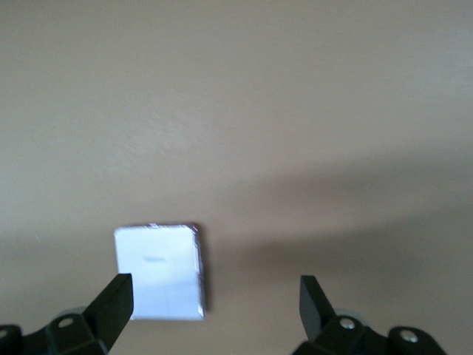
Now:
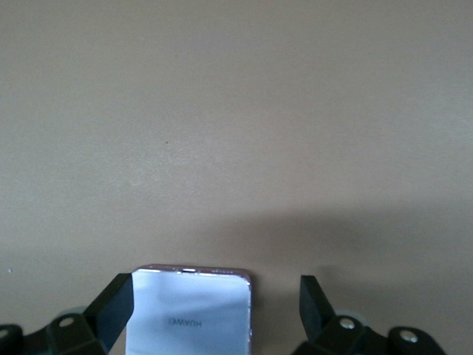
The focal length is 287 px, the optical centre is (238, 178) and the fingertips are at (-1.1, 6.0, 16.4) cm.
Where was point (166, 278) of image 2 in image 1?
[140, 234]
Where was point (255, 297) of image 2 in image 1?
[204, 243]
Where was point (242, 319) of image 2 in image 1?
[192, 260]
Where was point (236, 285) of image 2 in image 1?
[185, 234]
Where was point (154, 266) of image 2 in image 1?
[131, 225]
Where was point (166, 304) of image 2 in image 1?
[141, 250]
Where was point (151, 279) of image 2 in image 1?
[130, 235]
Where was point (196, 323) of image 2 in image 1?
[163, 261]
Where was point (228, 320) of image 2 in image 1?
[182, 261]
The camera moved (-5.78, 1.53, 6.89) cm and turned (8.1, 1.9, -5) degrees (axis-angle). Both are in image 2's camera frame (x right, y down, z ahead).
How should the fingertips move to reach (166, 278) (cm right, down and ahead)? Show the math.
In image 1: (140, 234)
Lens distortion: small
Without the rotation = (140, 234) rotated by (-8.1, -1.9, 5) degrees = (119, 269)
Disparity in x = 119 − 166 = -47 px
Pixels from centre = 119 − 238 = -119 px
Depth = (focal length × move right − pixels from centre × move ahead) / disparity = (287 × (-5.78) − (-119) × 6.89) / (-47) = (-1658.86 − (-819.91)) / (-47) = -838.95 / (-47) = 17.9 cm
Right of the camera = (x − centre x) × depth / focal length = (166 − 238) × 17.9 / 287 = -4.5 cm
Down from the camera = (y − centre y) × depth / focal length = (278 − 178) × 17.9 / 287 = 6.2 cm
From the fingertips = (right, down, depth) − fingertips = (-4.5, 6.2, 17.9) − (-1.1, 6.0, 16.4) = (-3.4, 0.2, 1.5) cm
Between the fingers? no
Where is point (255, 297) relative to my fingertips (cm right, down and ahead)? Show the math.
In image 1: (204, 243)
Lens distortion: small
Without the rotation = (204, 243) rotated by (-8.1, -1.9, 5) degrees = (185, 284)
Disparity in x = 185 − 255 = -70 px
Pixels from centre = 185 − 238 = -53 px
Depth = (focal length × move right − pixels from centre × move ahead) / disparity = (287 × (-5.78) − (-53) × 6.89) / (-70) = (-1658.86 − (-365.17)) / (-70) = -1293.69 / (-70) = 18.5 cm
Right of the camera = (x − centre x) × depth / focal length = (255 − 238) × 18.5 / 287 = 1.1 cm
Down from the camera = (y − centre y) × depth / focal length = (297 − 178) × 18.5 / 287 = 7.7 cm
From the fingertips = (right, down, depth) − fingertips = (1.1, 7.7, 18.5) − (-1.1, 6.0, 16.4) = (2.2, 1.7, 2.1) cm
Between the fingers? no
